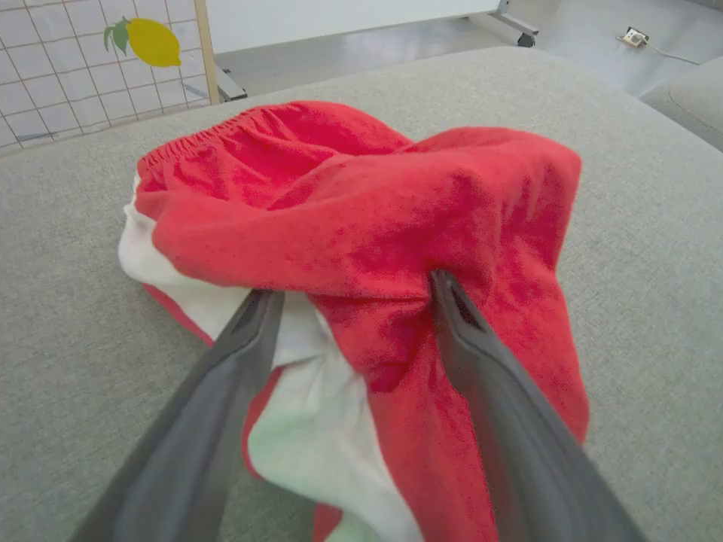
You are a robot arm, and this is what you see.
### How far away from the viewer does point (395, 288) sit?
10.0 centimeters

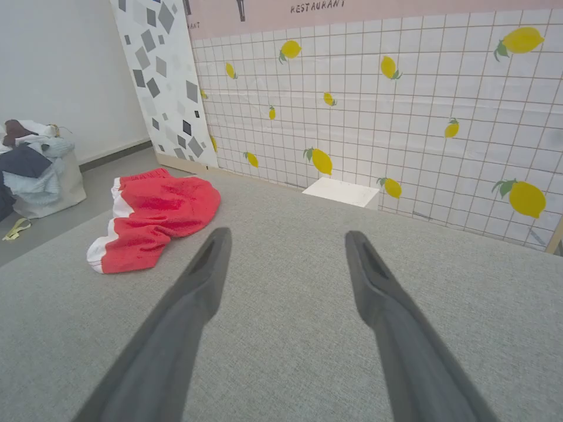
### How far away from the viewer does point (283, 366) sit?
23.8 centimeters

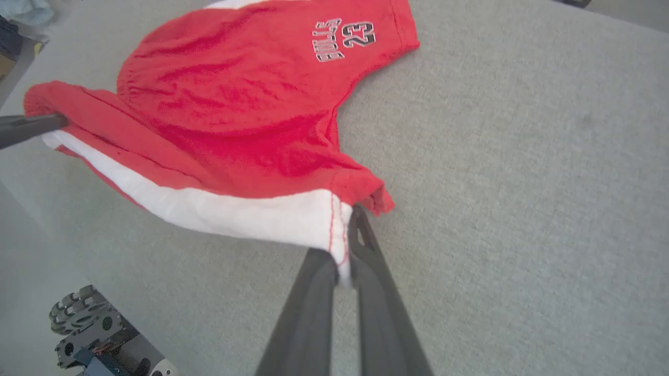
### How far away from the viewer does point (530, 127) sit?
20.7 centimeters

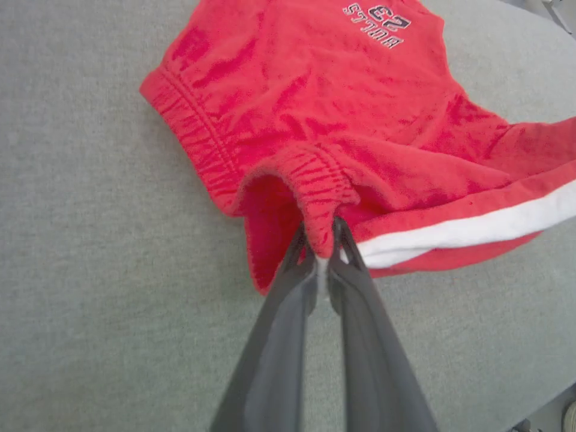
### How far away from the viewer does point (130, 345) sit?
14.6 centimeters

